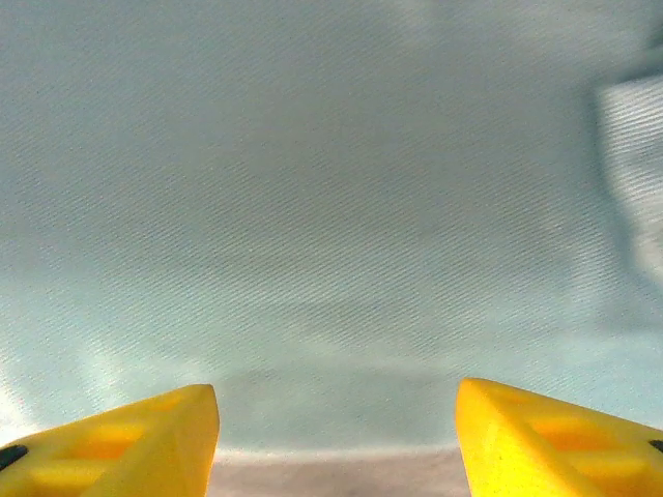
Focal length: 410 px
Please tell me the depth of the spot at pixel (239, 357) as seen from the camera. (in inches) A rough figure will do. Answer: 5
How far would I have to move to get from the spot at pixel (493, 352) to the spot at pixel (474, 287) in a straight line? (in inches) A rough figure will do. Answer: 1
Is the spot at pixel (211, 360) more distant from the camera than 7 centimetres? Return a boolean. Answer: true
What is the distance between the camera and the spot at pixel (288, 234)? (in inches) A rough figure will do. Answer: 5
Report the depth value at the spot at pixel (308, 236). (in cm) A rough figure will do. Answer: 12
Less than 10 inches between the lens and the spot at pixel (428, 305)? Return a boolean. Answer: true
